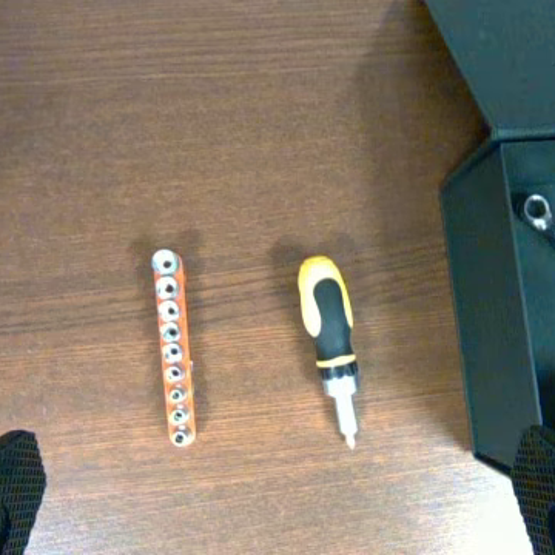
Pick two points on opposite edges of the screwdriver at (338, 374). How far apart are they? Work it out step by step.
Physical span: about 12.4 cm
Endpoints: (315, 256), (353, 448)
Apparent span = sqrt((353 - 315)^2 + (448 - 256)^2) = 196 px
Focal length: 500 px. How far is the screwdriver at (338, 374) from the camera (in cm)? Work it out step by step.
Depth = focal length * physical span / apparent span = 500 * 12.4 / 196 = 31.6 cm
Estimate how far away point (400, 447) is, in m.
0.320
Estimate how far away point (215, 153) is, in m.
0.341
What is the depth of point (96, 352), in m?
0.320
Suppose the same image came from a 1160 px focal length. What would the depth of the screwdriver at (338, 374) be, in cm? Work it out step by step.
Depth = focal length * physical span / apparent span = 1160 * 12.4 / 196 = 73.4 cm
